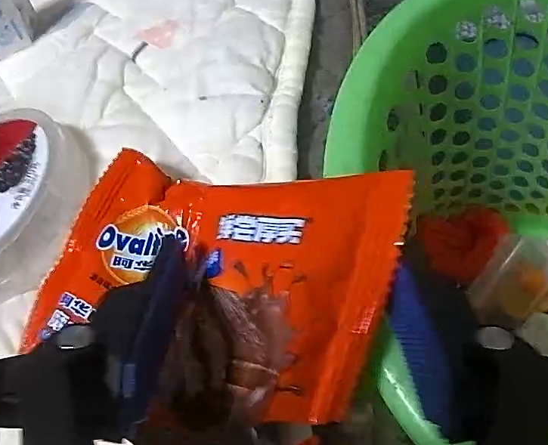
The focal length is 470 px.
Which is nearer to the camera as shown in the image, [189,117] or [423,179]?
[189,117]

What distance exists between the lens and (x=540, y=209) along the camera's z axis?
1.123 feet

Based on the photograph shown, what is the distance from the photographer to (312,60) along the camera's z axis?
0.656 ft

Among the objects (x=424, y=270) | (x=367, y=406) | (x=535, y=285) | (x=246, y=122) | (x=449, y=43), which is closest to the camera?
(x=424, y=270)

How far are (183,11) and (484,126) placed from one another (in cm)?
19.5

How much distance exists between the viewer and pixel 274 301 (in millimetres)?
110

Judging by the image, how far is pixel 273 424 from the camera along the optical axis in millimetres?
97

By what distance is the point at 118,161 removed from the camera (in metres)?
0.161

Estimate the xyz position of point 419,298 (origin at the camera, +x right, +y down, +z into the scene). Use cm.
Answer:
(3.0, 1.7, 9.3)

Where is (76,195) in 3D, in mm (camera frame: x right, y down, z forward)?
(-75, -8, 167)

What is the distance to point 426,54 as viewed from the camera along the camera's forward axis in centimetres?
19.4

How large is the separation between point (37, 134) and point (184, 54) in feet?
0.267

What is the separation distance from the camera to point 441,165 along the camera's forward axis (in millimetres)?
273

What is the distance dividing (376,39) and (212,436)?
153mm

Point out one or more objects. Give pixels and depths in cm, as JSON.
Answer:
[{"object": "crumpled orange Ovaltine wrapper", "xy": [280, 246], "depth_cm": 11.7}, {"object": "green basket", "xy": [355, 95], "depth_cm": 16.2}]

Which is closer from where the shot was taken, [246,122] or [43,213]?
[43,213]

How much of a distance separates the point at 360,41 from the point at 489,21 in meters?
0.069

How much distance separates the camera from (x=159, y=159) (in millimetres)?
177
